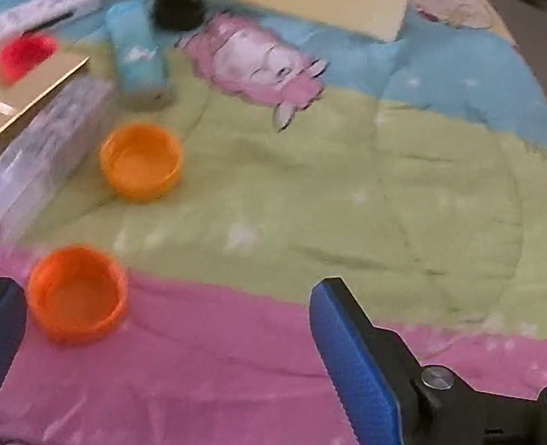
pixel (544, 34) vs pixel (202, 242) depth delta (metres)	1.527
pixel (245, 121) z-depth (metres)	0.200
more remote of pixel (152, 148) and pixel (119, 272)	pixel (152, 148)
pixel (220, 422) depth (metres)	0.127
